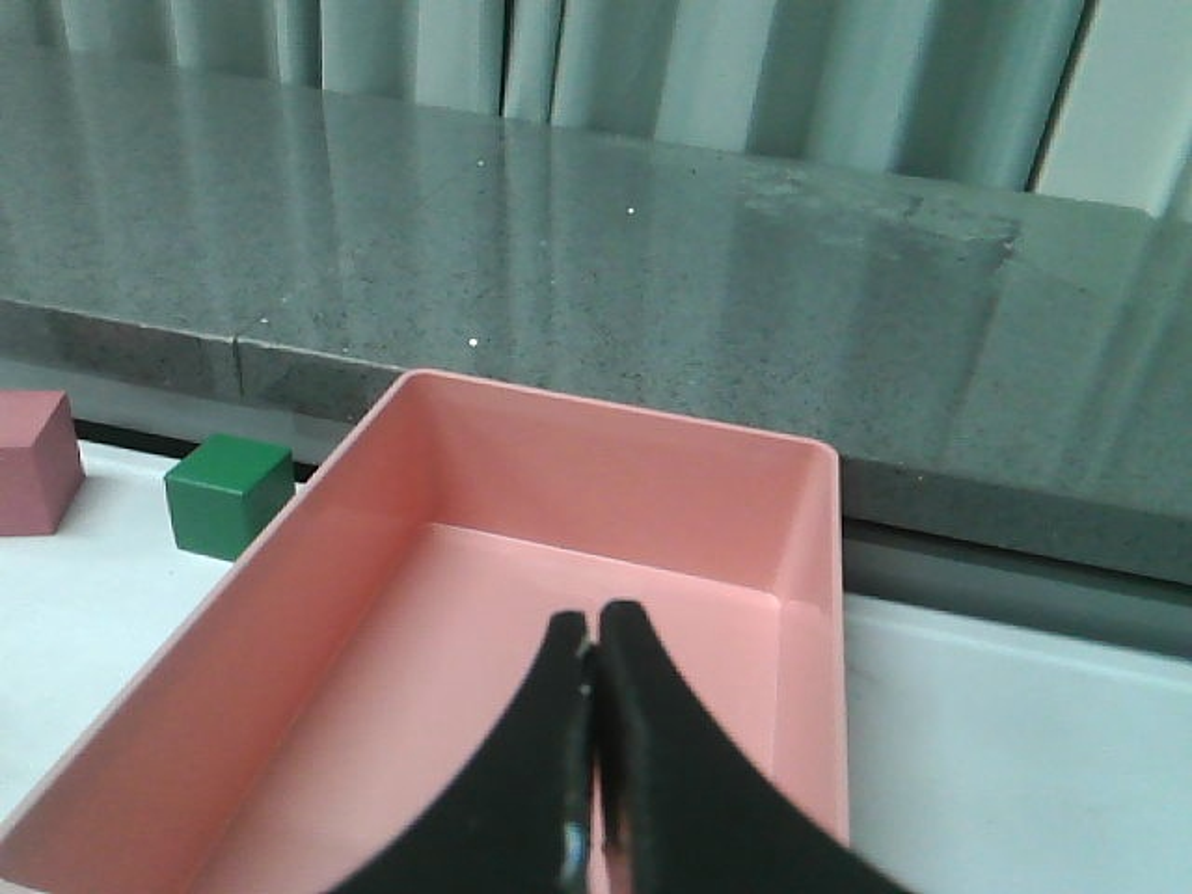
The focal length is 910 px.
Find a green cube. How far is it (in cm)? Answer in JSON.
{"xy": [226, 492], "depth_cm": 49.0}
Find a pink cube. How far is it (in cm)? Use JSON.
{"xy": [40, 446], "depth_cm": 50.0}
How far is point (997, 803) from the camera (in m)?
0.421
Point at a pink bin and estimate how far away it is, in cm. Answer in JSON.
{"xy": [362, 647], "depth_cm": 45.9}
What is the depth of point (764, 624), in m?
0.503
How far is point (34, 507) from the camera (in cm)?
50.8
